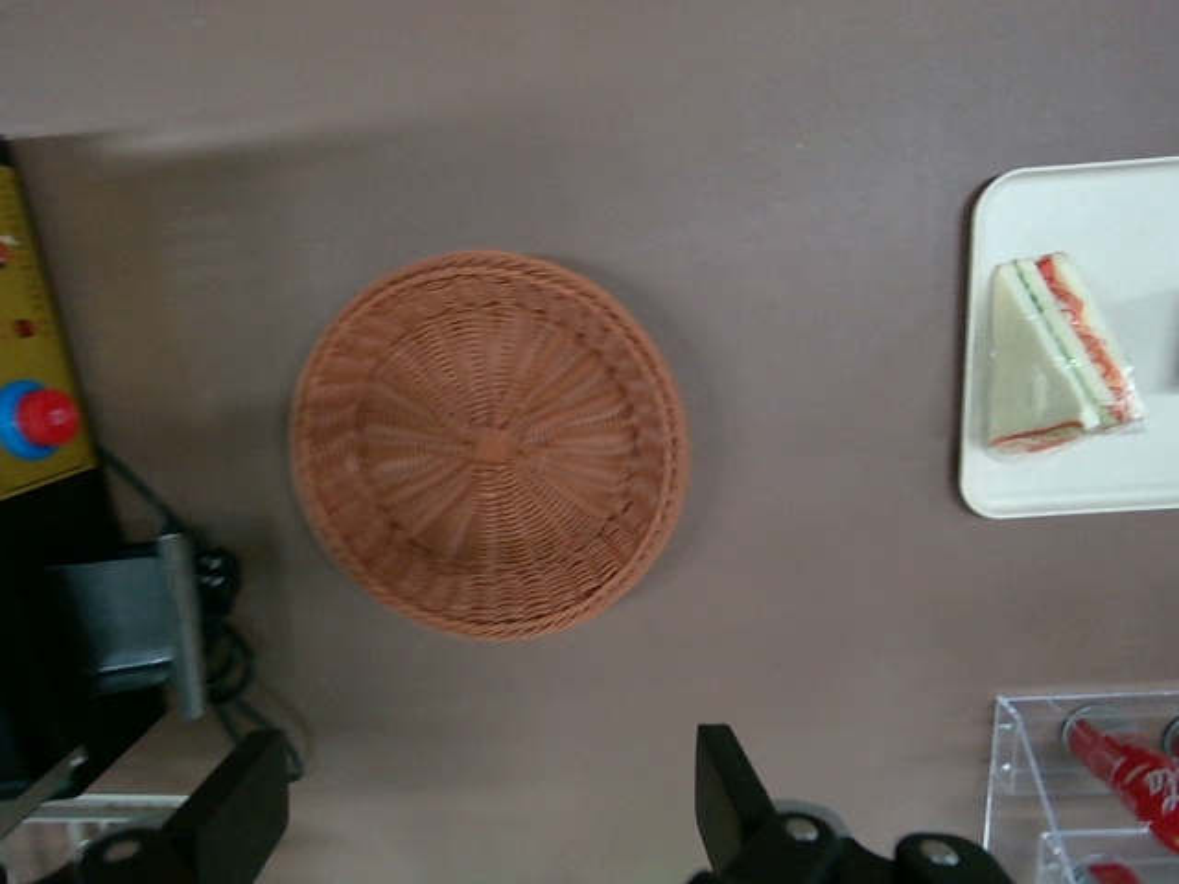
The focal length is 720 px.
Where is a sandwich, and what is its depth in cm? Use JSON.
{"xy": [1060, 356], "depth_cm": 49.4}
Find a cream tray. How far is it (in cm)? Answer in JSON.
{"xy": [1085, 481], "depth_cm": 56.7}
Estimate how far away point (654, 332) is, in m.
0.552
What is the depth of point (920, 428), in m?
0.564
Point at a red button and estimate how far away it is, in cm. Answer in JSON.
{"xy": [39, 417], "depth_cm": 51.2}
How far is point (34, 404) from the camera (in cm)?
51.2
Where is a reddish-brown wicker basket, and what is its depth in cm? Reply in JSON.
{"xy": [487, 444], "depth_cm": 56.5}
